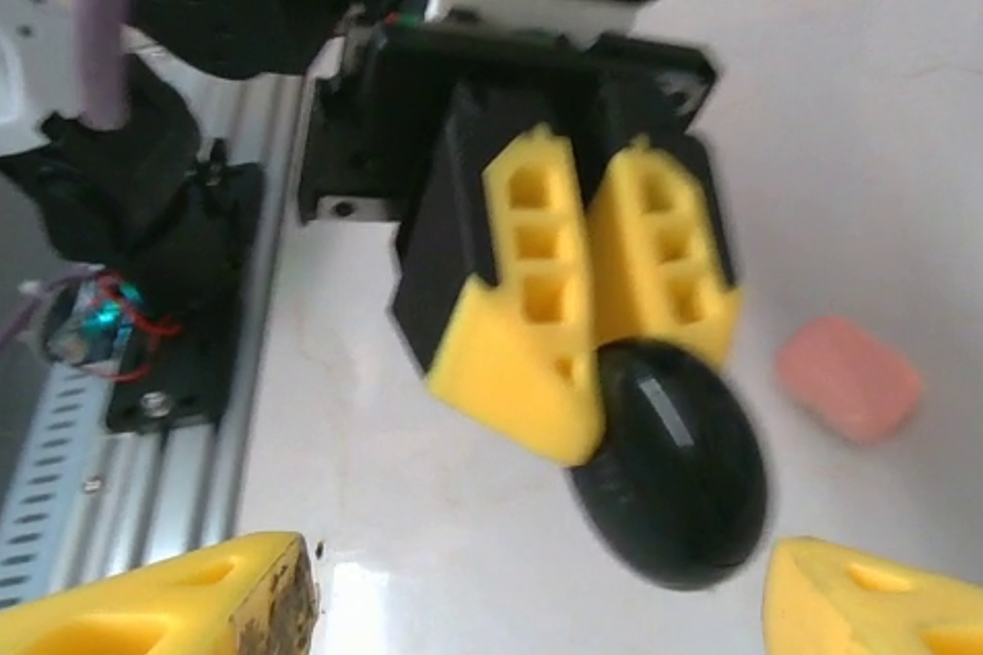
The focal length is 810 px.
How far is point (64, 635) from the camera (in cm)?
6.9
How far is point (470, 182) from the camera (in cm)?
15.4
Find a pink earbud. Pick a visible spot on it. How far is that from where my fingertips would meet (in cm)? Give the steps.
Where the fingertips would meet: pixel (539, 573), depth ~ 9.4 cm
Pink earbud: pixel (850, 380), depth ~ 35.2 cm
Ahead = object depth - fingertip depth = 35.2 - 9.4 = 25.8 cm
Right of the fingertips ~ 13.9 cm
Down from the fingertips ~ 0.8 cm
Straight-line distance = sqrt(ahead**2 + right**2 + down**2) = sqrt(25.8**2 + 13.9**2 + 0.8**2) = 29.3 cm
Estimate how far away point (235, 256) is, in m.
0.492
